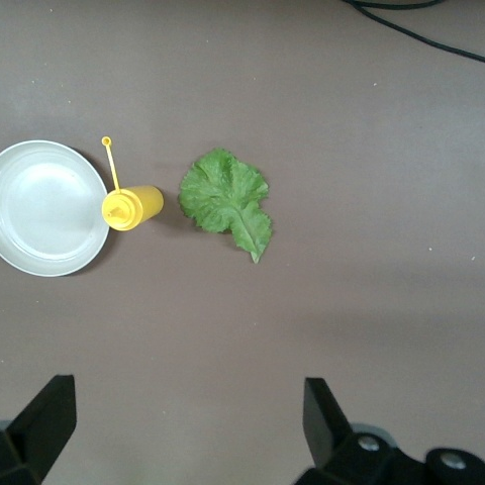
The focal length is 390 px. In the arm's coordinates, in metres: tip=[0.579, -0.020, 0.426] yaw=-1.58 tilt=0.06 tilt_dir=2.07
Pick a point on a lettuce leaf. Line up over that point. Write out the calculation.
Lettuce leaf: at (223, 189)
Where the gripper would land: (224, 242)
Gap right in the picture ≈ 0.001 m
Gap up in the picture ≈ 0.079 m
Picture right, in the arm's axes = (cos(yaw), sin(yaw)) = (cos(-1.58), sin(-1.58)) = (-0.009, -1.000)
Picture up, in the arm's axes = (-sin(yaw), cos(yaw)) = (1.000, -0.009)
Move = gap right × picture right + gap up × picture up = 0.001 × (-0.009, -1.000) + 0.079 × (1.000, -0.009) = (0.079, -0.002) m
New position = tip + move = (0.579, -0.020) + (0.079, -0.002) = (0.658, -0.022) m
Length of the move = √(0.079² + (-0.002)²) = 0.079 m
Lined up before moving (within 0.02 m)? 0.079 ≥ 0.02, so no
